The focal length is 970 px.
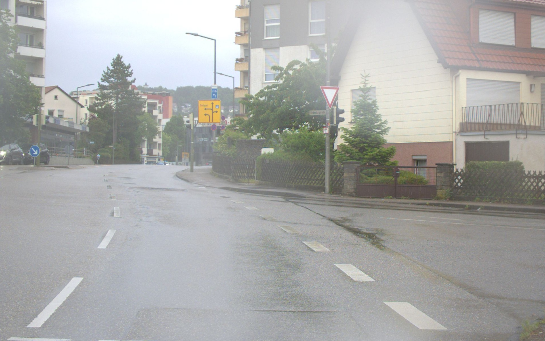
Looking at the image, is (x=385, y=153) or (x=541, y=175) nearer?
(x=541, y=175)

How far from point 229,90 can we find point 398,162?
103ft

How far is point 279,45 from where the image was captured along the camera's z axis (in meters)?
64.8

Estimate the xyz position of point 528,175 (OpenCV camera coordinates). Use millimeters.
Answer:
(7302, 228, 27546)

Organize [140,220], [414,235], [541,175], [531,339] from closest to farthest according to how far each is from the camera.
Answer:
[531,339] < [414,235] < [140,220] < [541,175]

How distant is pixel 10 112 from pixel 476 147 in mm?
49504

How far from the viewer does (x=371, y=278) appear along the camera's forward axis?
1163cm

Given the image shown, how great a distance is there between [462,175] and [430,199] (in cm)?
122

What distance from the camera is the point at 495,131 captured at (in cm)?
3155

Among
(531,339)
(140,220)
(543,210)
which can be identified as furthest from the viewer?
(543,210)

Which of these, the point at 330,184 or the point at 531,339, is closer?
the point at 531,339

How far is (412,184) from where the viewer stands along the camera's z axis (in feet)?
105

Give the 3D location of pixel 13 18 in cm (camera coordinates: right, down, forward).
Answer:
(-1974, -1133, 7466)

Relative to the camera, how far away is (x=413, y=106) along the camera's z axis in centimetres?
3522

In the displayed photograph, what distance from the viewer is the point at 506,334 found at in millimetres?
8356

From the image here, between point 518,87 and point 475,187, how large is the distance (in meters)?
6.70

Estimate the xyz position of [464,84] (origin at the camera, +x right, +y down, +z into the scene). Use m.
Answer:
(6.56, -2.78, 32.96)

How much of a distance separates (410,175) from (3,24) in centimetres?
4798

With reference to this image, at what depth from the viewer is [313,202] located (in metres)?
27.5

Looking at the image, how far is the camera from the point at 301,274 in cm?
1194

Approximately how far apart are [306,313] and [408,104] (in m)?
27.1

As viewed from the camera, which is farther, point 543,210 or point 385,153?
point 385,153

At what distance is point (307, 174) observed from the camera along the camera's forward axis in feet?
110
